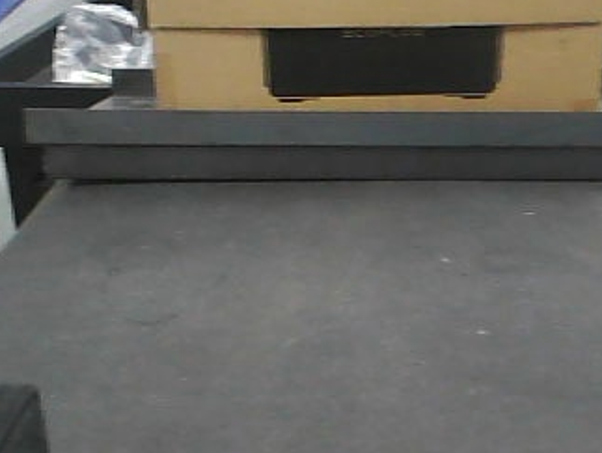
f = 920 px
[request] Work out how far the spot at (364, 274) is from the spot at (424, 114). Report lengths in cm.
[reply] Best guess: 21.2 cm.
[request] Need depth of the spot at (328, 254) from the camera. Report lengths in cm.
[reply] Roughly 81.9 cm.
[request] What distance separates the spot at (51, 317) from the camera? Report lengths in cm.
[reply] It's 75.2 cm away.
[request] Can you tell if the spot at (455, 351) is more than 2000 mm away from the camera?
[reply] nope
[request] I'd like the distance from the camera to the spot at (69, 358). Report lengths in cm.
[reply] Looks like 69.8 cm.
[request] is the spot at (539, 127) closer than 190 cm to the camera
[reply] yep
